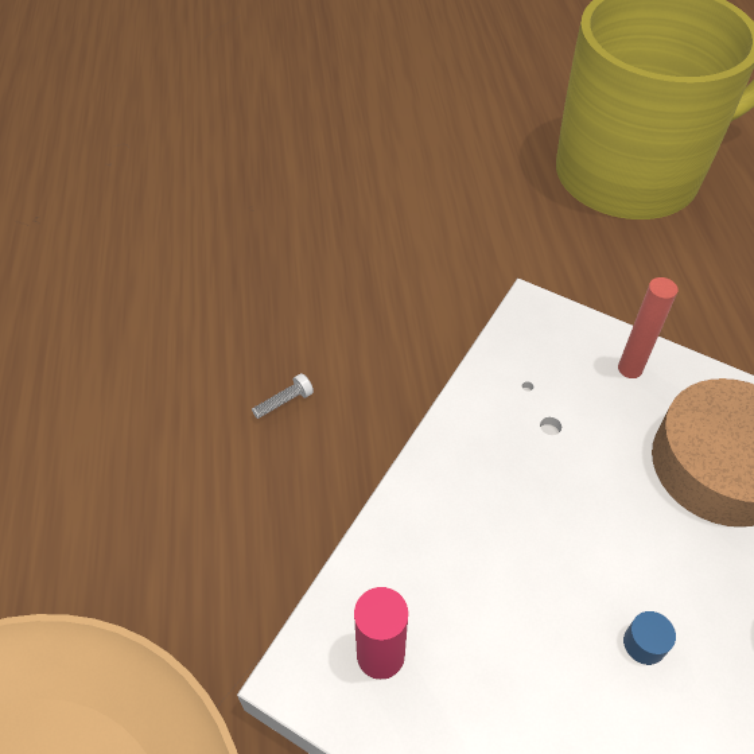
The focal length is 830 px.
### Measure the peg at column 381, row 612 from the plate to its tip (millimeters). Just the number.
36

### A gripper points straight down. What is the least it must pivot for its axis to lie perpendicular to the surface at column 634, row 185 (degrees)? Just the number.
87

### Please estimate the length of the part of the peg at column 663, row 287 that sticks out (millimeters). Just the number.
47

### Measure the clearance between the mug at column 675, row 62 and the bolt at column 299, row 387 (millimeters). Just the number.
170

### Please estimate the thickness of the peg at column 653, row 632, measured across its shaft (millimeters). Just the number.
13

